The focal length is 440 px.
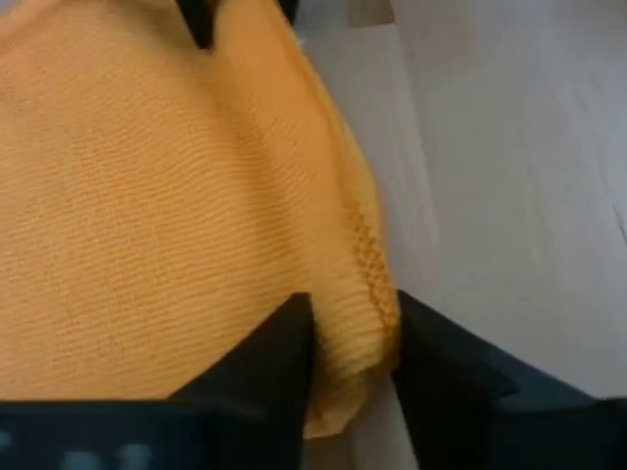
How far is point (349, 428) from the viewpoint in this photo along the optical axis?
0.101 meters

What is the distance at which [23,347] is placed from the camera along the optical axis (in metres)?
0.109

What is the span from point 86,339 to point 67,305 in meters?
0.011

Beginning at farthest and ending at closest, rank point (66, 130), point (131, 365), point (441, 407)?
1. point (66, 130)
2. point (131, 365)
3. point (441, 407)

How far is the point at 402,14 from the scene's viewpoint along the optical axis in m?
0.142

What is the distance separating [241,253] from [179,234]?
1.8cm

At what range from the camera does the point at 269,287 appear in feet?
0.364

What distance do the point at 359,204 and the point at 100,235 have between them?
7.1 cm

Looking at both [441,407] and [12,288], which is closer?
[441,407]

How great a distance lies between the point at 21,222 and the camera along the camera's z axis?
12.2 cm

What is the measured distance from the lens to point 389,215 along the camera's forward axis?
11.8cm

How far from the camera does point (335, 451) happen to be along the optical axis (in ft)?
0.326

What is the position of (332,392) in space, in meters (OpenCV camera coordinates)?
(0.004, 0.035, 0.097)

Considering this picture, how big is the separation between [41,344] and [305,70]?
0.332 ft

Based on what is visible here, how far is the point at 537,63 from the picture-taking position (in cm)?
13.2

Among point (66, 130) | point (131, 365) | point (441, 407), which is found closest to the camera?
point (441, 407)

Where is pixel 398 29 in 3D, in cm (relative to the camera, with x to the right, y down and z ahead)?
(2.7, -6.5, 13.9)

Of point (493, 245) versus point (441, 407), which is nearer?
point (441, 407)

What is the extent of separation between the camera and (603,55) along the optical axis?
13.2 centimetres

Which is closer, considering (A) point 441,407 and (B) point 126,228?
(A) point 441,407

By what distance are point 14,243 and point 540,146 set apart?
14.8cm

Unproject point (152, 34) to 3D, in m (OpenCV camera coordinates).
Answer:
(-0.052, -0.064, 0.141)
